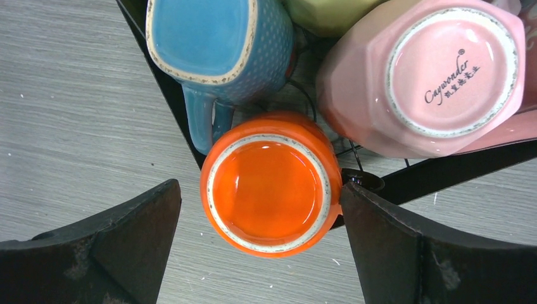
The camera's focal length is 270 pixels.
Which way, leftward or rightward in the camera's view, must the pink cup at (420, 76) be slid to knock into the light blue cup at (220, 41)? Leftward
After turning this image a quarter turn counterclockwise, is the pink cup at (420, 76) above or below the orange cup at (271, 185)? Above
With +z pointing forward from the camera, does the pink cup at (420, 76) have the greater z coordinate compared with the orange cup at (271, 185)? No
